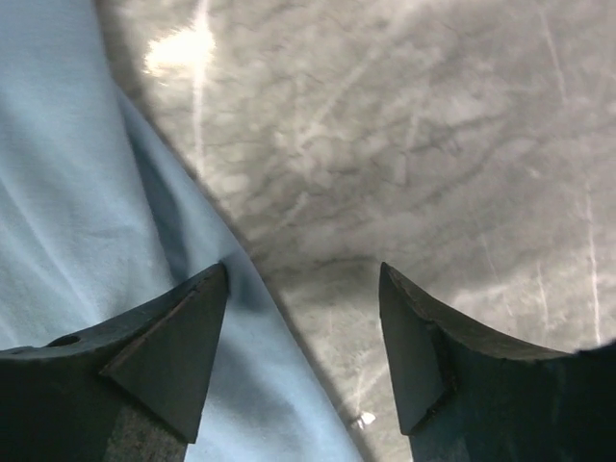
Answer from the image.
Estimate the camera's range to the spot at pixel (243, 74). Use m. The spot at pixel (243, 74) sits 0.125 m from the camera.
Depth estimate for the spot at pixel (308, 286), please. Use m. From the lens, the spot at pixel (308, 286) is about 0.157 m away.
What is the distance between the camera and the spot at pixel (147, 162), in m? Seen from the camera, the spot at pixel (147, 162) lies at a depth of 0.132 m.
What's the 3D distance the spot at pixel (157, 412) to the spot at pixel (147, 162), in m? The segment joining the spot at pixel (157, 412) and the spot at pixel (147, 162) has a length of 0.083 m.
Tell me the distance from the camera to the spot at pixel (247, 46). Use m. The photo places the spot at pixel (247, 46) at a depth of 0.122 m.
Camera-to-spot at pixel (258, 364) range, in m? The range from the camera to the spot at pixel (258, 364) is 0.161 m.
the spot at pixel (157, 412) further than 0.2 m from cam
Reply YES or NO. NO
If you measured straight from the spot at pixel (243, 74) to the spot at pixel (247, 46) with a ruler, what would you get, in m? Measured in 3D, the distance from the spot at pixel (243, 74) to the spot at pixel (247, 46) is 0.009 m.
